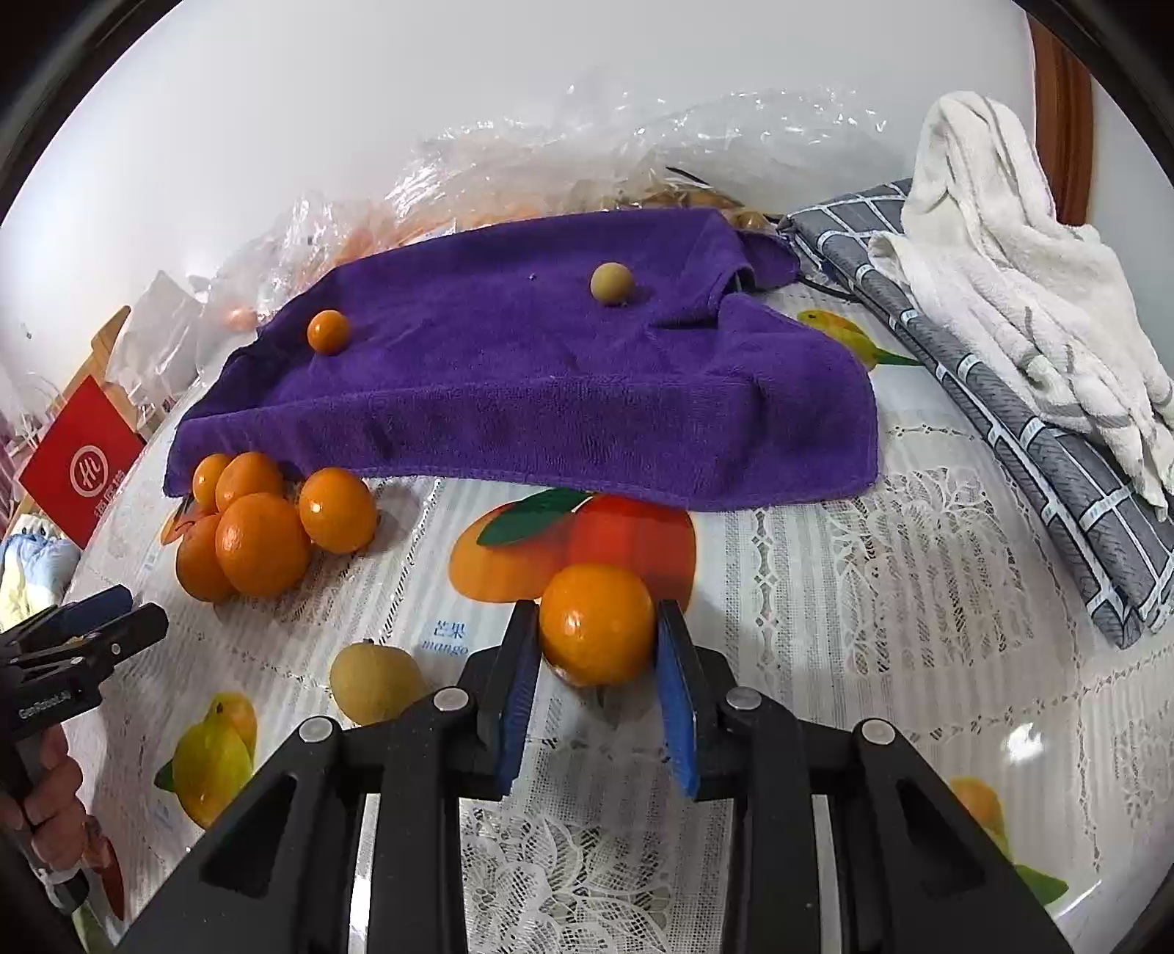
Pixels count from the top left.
<question>if the fingers only open to 1.5 inches, is the orange at column 596, row 624 narrow enough for them? Yes or no?</question>
<answer>Yes.</answer>
<question>Imagine sliding the orange at column 596, row 624 to where the towel at column 514, row 390 is: how far left/right, up/down and forward/back does it go, by the camera's axes?</question>
<answer>Left by 1.1 inches, then up by 2.6 inches, then forward by 1.8 inches.</answer>
